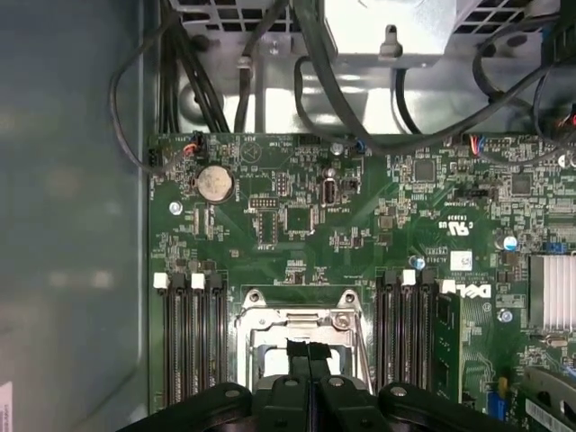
Measure the spot at 301,172 to the green motherboard near 297,217, straight line. (Unit: metres) Roughly is fine. Just the number.
0.03
For this image, is the camera closer to the spot at 98,91 or not, when compared with the spot at 472,321? Answer yes or no.
yes
Compare the depth of the green motherboard near 297,217 and the spot at 187,408; which is closer to the camera?
spot at 187,408
Tell me how far into the scene the spot at 349,144 sits, measured from the camera. (Unit: metres) Roughly is fine. Just the number.
0.21
Find the distance between the spot at 557,76 and the camera. (Unit: metres) Roughly is fine. Just the number.
0.22
Estimate depth: the spot at 434,128. (Unit: metres) Roughly is fine. Just the number.
0.23
What's the range from the camera to the spot at 301,172 in metres? Roughly is fine. Just the number.
0.21
